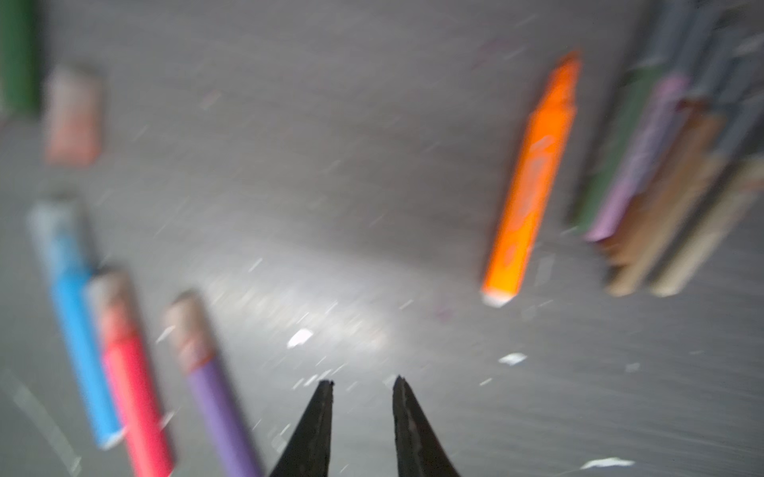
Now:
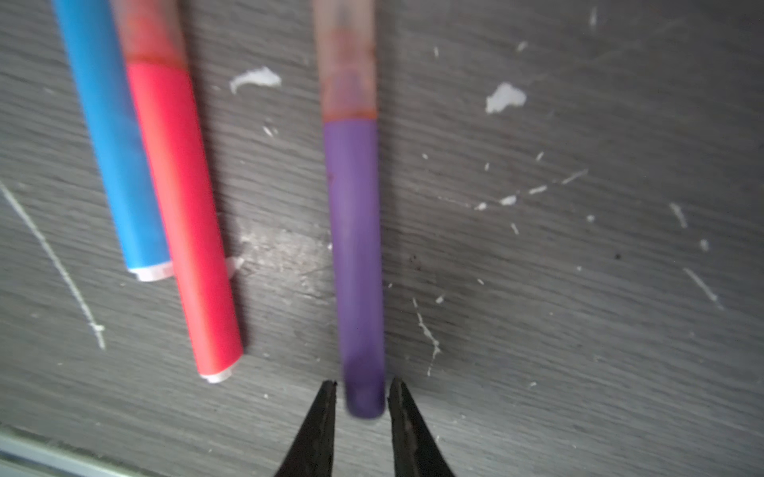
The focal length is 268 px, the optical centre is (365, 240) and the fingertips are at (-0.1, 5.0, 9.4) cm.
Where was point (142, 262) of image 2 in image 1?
[109, 433]
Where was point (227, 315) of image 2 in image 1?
[160, 454]
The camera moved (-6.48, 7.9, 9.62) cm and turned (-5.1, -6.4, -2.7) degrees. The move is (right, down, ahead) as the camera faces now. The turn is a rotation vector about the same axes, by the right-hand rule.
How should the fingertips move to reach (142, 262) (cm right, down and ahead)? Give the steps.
In image 1: (109, 433)
Lens distortion: small, but non-square pixels can throw off triangulation
Depth by eye ≈ 8.8 cm
Right of the camera = (x - centre x) · depth / focal length = (142 - 365) · 8.8 / 268 = -7.3 cm
Down from the camera = (y - centre y) · depth / focal length = (262 - 240) · 8.8 / 268 = 0.7 cm
From the fingertips = (right, down, depth) - fingertips = (-7.3, 0.7, 8.8) - (-0.1, 5.0, 9.4) = (-7.2, -4.3, -0.6) cm
Between the fingers? no
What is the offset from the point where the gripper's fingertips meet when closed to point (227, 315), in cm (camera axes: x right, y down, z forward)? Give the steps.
In image 1: (160, 454)
Lens distortion: small, but non-square pixels can throw off triangulation
Depth by eye ≈ 9.7 cm
Right of the camera ≈ -5.0 cm
Down from the camera ≈ 2.5 cm
From the fingertips = (right, down, depth) - fingertips = (-5.0, 2.5, 9.7) - (-0.1, 5.0, 9.4) = (-4.9, -2.5, 0.3) cm
Between the fingers? no
